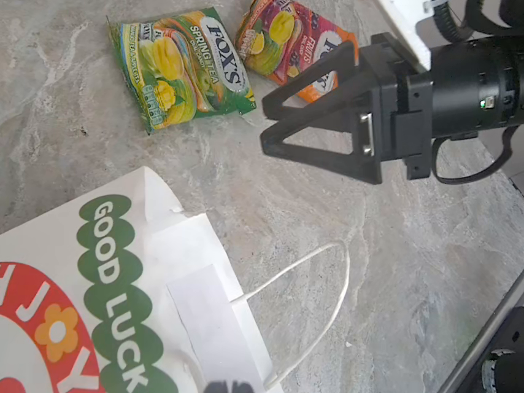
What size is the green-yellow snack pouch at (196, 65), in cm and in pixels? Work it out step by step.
Actual size: about 13.9 cm
Opposite edges: (126, 80), (239, 57)
Size in pixels = sqrt((239 - 126)^2 + (80 - 57)^2) = 115 px
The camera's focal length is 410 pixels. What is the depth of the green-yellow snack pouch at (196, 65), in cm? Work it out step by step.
Depth = focal length * actual size / size in pixels = 410 * 13.9 / 115 = 49.6 cm
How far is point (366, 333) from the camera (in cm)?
45.9
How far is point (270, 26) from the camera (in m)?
0.53
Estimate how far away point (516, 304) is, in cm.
54.8
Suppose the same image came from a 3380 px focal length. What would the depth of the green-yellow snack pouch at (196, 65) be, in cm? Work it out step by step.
Depth = focal length * actual size / size in pixels = 3380 * 13.9 / 115 = 408.5 cm
